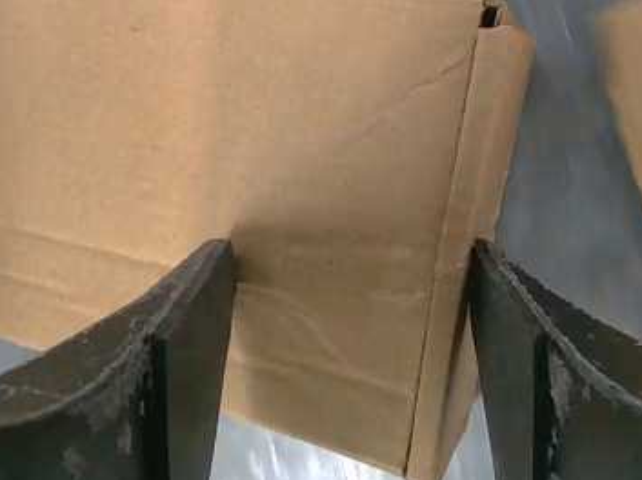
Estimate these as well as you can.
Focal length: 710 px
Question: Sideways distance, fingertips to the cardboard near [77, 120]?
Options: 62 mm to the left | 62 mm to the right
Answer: 62 mm to the left

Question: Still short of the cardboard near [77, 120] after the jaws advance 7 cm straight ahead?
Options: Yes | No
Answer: No

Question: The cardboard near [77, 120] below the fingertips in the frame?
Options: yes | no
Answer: no

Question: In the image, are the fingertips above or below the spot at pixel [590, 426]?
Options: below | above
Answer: above

